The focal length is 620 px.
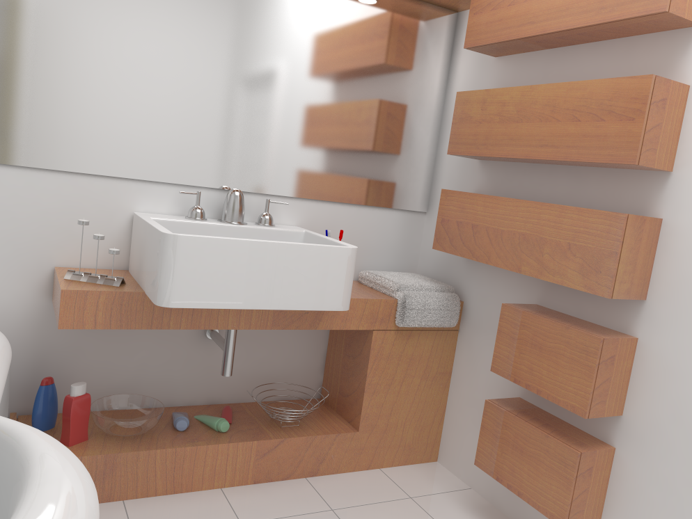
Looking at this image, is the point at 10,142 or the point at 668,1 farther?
the point at 10,142

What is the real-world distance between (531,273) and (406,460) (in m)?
1.03

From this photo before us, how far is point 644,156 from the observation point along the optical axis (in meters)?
1.72

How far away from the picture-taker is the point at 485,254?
2.22 metres

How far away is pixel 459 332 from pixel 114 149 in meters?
1.52

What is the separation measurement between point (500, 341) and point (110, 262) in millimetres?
1415

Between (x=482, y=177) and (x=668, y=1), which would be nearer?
(x=668, y=1)

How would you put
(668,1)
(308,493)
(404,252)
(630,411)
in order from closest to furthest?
(668,1) < (630,411) < (308,493) < (404,252)

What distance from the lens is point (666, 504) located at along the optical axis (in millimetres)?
1745

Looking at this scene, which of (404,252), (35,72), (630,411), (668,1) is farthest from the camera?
(404,252)

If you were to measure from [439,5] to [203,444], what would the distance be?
2011 mm

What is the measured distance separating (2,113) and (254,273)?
3.19 feet

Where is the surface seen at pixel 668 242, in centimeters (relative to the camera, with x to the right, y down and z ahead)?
(93, -5, 179)

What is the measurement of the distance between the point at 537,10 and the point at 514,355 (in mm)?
1158

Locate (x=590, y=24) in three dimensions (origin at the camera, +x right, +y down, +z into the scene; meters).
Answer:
(0.74, -0.71, 1.87)

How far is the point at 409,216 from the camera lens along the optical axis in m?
2.79

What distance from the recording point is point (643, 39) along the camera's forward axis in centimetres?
189

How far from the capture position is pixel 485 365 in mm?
2427

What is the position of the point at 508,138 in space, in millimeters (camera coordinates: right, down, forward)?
(567, -424, 2155)

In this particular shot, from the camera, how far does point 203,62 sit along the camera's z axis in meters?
2.25

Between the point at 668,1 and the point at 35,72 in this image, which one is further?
the point at 35,72

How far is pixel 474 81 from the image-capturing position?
102 inches

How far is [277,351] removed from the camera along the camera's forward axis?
2607 millimetres
